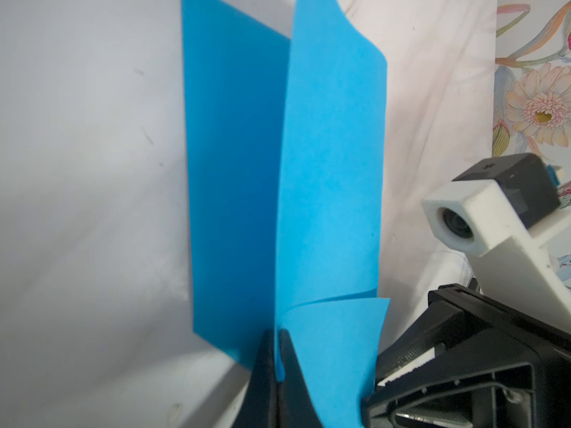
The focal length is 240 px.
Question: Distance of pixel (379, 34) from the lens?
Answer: 14.1 cm

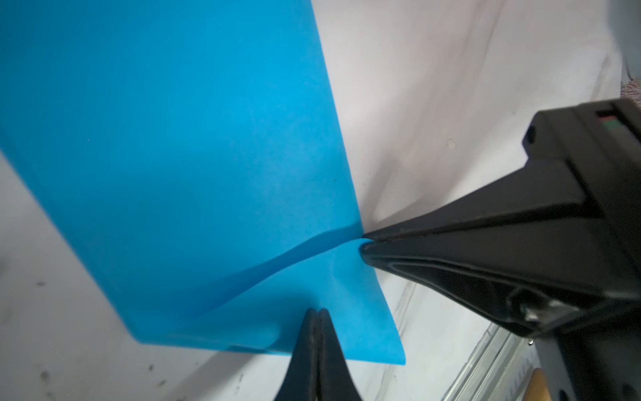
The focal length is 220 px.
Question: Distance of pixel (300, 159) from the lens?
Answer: 9.4 cm

